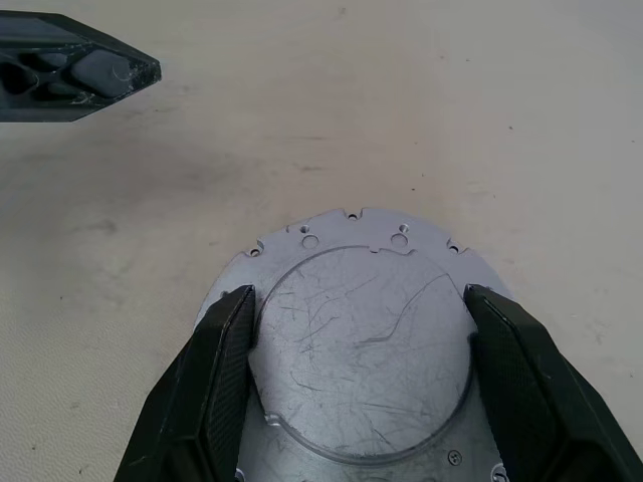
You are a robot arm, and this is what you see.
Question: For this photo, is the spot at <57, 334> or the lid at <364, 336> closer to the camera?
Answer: the lid at <364, 336>

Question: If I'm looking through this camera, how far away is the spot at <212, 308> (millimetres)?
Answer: about 90 millimeters

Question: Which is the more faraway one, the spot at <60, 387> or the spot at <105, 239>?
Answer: the spot at <105, 239>

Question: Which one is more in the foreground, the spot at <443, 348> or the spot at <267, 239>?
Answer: the spot at <443, 348>

